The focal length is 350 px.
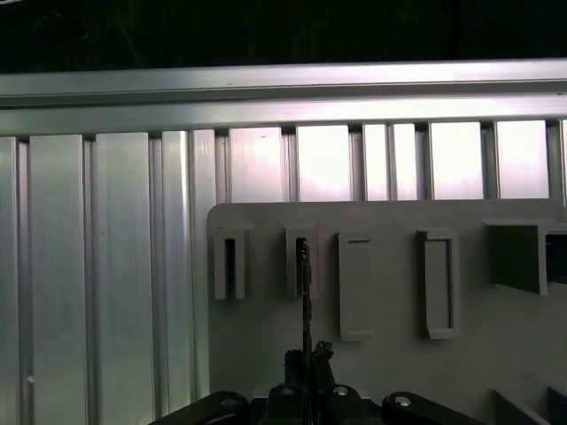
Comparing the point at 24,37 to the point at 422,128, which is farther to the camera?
the point at 24,37

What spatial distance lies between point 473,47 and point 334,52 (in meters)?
0.419

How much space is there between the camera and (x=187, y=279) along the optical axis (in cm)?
20.4

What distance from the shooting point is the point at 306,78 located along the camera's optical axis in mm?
206

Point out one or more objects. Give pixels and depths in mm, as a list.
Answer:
- stick [306,283]: 157 mm

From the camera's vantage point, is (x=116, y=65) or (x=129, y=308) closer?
(x=129, y=308)

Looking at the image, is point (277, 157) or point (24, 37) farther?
point (24, 37)

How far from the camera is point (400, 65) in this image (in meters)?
0.207

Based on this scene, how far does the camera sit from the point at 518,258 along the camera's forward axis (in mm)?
175

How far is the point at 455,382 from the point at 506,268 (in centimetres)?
7.1

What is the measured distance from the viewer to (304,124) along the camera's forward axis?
0.680ft

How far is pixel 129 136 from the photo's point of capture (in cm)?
20.6

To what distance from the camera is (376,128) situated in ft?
0.679

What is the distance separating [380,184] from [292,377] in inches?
4.72

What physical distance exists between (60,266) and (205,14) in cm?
101.8

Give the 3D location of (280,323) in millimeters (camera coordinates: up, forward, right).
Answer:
(-60, 198, -1)

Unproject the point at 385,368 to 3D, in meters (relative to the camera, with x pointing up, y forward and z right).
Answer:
(-0.086, 0.198, 0.059)

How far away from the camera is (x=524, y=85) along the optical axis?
0.682 ft
